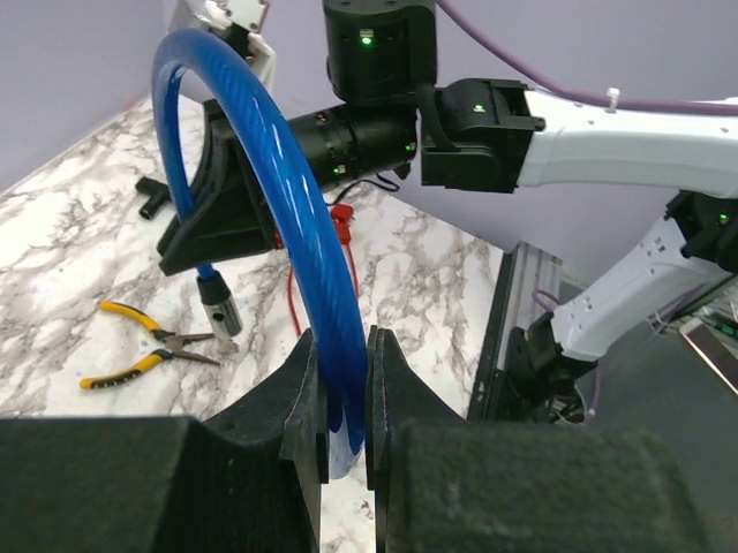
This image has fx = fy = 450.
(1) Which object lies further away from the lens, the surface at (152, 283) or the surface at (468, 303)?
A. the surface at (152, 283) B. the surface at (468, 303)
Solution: B. the surface at (468, 303)
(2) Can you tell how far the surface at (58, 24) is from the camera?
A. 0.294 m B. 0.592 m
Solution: B. 0.592 m
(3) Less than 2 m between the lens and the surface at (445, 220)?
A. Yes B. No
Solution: A. Yes
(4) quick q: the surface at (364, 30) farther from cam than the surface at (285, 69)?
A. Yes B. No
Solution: B. No
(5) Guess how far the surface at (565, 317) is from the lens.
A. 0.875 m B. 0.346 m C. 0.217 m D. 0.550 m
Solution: D. 0.550 m
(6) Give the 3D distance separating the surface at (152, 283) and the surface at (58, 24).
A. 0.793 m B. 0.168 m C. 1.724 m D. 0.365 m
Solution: D. 0.365 m
